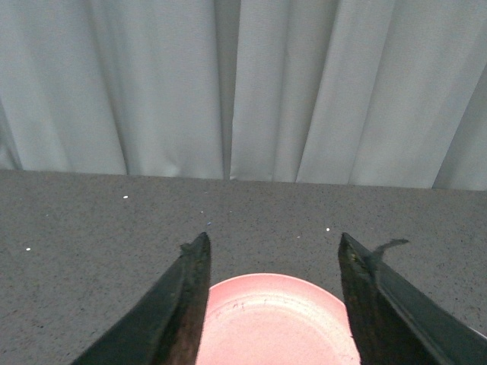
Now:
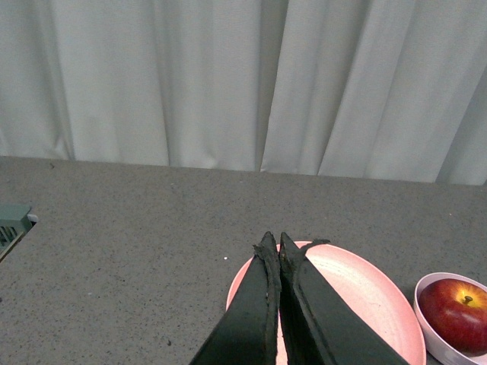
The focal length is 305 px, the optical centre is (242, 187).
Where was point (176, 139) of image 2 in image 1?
[132, 144]
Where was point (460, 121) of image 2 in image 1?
[460, 118]
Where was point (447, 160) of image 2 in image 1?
[445, 162]
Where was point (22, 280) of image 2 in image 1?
out of view
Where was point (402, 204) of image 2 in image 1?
[392, 217]
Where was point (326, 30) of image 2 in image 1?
[294, 13]
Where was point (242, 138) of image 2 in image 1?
[205, 142]
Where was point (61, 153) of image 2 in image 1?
[4, 163]
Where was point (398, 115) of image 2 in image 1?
[386, 113]
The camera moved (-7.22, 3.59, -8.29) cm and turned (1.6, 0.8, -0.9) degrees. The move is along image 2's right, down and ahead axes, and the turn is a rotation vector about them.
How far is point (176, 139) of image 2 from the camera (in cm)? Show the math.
Same point in image 1: (132, 144)
Lens distortion: small
With the camera's turn undone = (132, 144) rotated by (-1.6, -0.8, 0.9) degrees = (128, 151)
Parallax in x = 128 - 176 = -48 px
Pixels from centre = 128 - 242 = -114 px
Depth = (focal length · move right - pixels from centre · move ahead) / parallax = (305 · (-7.22) - (-114) · (-8.29)) / (-48) = (-2202.1 - 945.06) / (-48) = -3147.16 / (-48) = 65.6 cm
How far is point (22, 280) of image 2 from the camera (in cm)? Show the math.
Same point in image 1: out of view, so can't triangulate
Estimated depth ≈ 40.9 cm
